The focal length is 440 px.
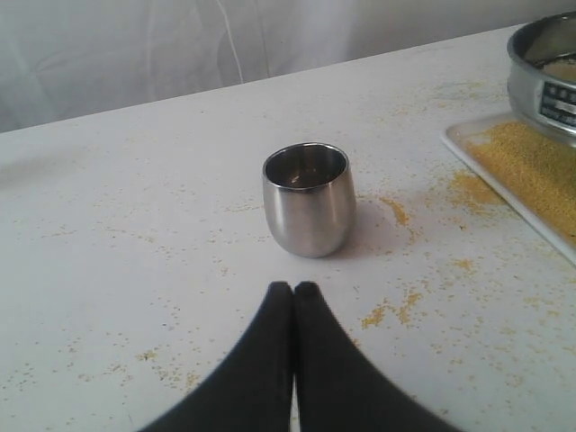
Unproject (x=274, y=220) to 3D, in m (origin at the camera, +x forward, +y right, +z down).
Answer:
(0.335, -0.009, 0.019)

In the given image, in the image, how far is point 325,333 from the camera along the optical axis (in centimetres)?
8.8

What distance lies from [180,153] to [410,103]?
293mm

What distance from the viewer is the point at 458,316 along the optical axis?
0.293 meters

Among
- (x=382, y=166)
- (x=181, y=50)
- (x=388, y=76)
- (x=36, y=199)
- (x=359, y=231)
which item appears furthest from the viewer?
(x=181, y=50)

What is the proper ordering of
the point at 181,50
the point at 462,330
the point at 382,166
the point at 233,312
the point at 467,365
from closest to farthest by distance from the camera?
the point at 467,365, the point at 462,330, the point at 233,312, the point at 382,166, the point at 181,50

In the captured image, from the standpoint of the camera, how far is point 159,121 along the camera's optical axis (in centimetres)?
60.7

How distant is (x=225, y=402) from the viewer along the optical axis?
66mm

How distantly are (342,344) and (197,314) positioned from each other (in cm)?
25.5

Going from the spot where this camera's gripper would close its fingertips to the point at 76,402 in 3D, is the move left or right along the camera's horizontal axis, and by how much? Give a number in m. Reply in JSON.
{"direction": "left", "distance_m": 0.131}

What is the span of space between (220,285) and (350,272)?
100mm

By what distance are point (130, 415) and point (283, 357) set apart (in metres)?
0.229

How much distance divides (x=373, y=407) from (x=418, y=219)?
1.083 ft

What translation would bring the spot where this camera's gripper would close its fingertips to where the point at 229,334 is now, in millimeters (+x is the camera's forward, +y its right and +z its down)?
(184, -41, 63)

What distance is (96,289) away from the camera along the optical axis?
14.07 inches

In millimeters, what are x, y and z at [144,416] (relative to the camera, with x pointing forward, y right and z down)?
(264, -84, 130)

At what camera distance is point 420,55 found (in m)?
0.693

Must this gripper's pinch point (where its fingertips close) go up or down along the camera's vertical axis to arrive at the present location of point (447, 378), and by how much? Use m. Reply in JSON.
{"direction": "down", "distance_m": 0.073}

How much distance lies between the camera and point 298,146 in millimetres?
357

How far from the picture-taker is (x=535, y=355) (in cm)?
26.4

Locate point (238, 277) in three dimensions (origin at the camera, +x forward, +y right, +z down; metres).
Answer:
(0.347, -0.038, 0.064)

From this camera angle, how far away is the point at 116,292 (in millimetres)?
352

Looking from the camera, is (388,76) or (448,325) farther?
(388,76)

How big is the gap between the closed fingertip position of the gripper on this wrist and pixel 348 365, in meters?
0.043

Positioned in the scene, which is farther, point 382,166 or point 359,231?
point 382,166

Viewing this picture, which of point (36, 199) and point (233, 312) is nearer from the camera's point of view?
point (233, 312)

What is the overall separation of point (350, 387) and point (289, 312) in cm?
2.9
